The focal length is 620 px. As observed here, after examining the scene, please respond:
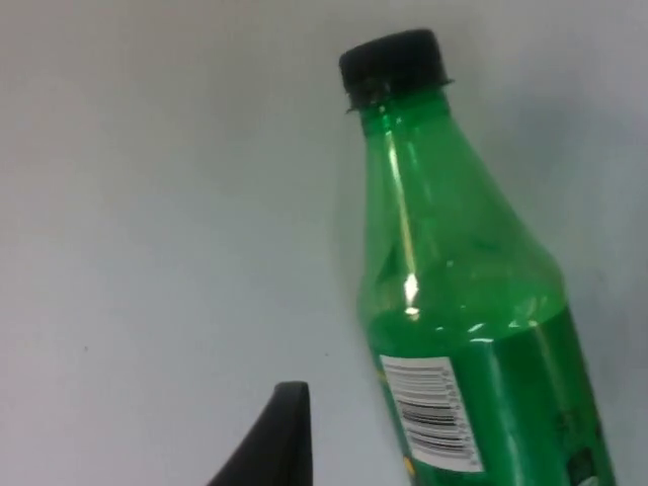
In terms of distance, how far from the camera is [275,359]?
0.719ft

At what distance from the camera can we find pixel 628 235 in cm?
21.8

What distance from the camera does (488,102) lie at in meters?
0.210

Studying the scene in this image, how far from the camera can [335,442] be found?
0.224 m

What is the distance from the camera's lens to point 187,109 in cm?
20.6

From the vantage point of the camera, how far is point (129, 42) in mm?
203

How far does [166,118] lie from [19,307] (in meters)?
0.082

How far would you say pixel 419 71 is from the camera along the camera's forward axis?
0.178m

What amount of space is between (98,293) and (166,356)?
32mm

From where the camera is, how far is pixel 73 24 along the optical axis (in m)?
0.201

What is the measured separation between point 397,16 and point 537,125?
0.059 meters

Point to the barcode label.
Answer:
(430,410)

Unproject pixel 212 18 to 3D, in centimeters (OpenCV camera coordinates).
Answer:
(-3.8, -7.6, 20.3)

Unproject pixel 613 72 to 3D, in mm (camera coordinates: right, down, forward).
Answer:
(96, -61, 211)
